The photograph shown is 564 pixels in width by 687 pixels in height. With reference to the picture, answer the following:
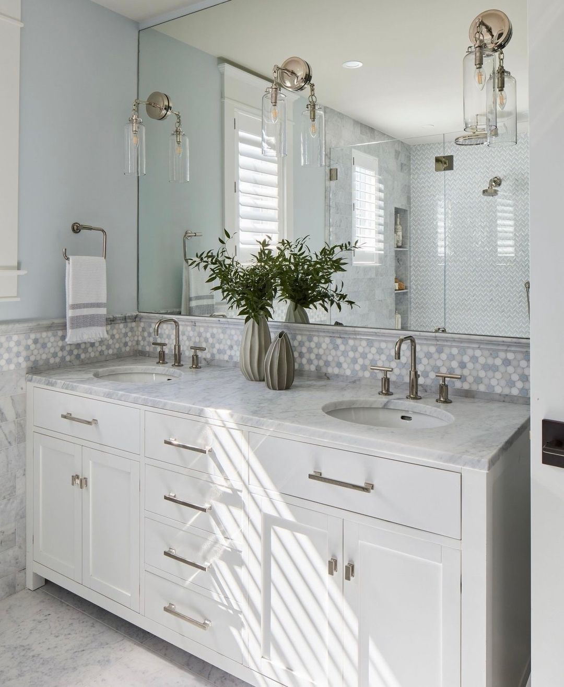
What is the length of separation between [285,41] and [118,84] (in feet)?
3.00

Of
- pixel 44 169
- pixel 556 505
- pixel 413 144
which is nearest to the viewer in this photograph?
pixel 556 505

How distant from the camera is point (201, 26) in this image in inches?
103

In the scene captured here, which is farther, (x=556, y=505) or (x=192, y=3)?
(x=192, y=3)

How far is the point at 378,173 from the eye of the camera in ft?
6.80

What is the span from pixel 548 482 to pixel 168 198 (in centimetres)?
214

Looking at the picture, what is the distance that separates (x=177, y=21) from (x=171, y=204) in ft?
2.75

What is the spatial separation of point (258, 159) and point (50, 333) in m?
1.16

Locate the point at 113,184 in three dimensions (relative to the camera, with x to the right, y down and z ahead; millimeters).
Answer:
(-811, -765, 2777)

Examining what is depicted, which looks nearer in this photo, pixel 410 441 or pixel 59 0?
pixel 410 441

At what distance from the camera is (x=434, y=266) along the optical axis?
1996 millimetres

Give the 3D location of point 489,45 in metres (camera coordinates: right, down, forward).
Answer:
(0.66, -0.95, 1.83)

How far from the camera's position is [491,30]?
1.83 m

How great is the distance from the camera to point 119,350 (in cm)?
284

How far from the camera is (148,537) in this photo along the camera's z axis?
2.01 meters

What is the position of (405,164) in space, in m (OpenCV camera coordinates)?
(0.43, -0.63, 2.02)

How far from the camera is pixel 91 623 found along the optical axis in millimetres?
2223

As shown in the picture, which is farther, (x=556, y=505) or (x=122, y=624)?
(x=122, y=624)

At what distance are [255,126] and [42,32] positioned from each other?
3.18 ft

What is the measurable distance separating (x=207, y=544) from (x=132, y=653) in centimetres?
57

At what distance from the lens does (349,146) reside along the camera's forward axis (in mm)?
2143

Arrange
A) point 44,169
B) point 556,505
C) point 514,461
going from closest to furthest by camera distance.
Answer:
point 556,505 → point 514,461 → point 44,169

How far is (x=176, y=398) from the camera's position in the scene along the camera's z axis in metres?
1.93
